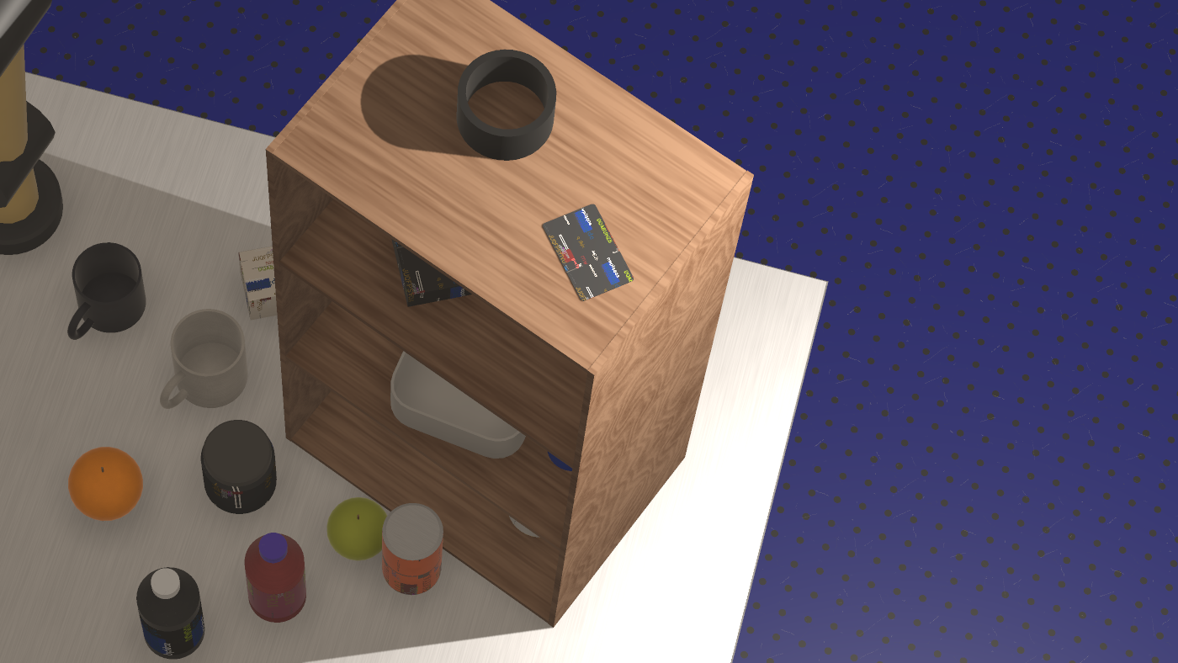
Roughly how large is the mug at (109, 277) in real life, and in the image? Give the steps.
Actual span ≈ 10.2 cm
Edge pixels: (105, 332), (112, 243)
Span in the image = sqrt((112 - 105)^2 + (332 - 243)^2) = 89 px
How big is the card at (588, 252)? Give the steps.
Actual span ≈ 8.3 cm
Edge pixels: (568, 214), (608, 290)
Span in the image = sqrt((608 - 568)^2 + (290 - 214)^2) = 86 px
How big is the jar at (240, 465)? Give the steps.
Actual span ≈ 8.0 cm
Edge pixels: (202, 469), (275, 463)
Span in the image = sqrt((275 - 202)^2 + (469 - 463)^2) = 73 px
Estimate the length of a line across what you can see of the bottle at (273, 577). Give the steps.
Actual span ≈ 6.3 cm
Edge pixels: (246, 579), (305, 575)
Span in the image = sqrt((305 - 246)^2 + (579 - 575)^2) = 59 px
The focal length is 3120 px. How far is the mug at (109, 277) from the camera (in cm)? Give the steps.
Distance = focal length * actual span / span in the image = 3120 * 10.2 / 89 = 357.6 cm
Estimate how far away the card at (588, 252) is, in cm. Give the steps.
Distance = focal length * actual span / span in the image = 3120 * 8.3 / 86 = 301.1 cm
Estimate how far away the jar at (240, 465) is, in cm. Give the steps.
Distance = focal length * actual span / span in the image = 3120 * 8.0 / 73 = 341.9 cm
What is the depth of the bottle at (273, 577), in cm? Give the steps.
Distance = focal length * actual span / span in the image = 3120 * 6.3 / 59 = 333.2 cm
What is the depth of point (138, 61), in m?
4.532
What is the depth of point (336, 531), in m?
3.443
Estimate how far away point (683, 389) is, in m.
3.280
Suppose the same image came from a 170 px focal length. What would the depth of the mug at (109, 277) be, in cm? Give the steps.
Distance = focal length * actual span / span in the image = 170 * 10.2 / 89 = 19.5 cm
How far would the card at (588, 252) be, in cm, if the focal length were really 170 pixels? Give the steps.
Distance = focal length * actual span / span in the image = 170 * 8.3 / 86 = 16.4 cm
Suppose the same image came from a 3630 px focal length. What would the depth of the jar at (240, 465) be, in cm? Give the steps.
Distance = focal length * actual span / span in the image = 3630 * 8.0 / 73 = 397.8 cm
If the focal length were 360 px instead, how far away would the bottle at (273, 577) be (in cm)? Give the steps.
Distance = focal length * actual span / span in the image = 360 * 6.3 / 59 = 38.4 cm
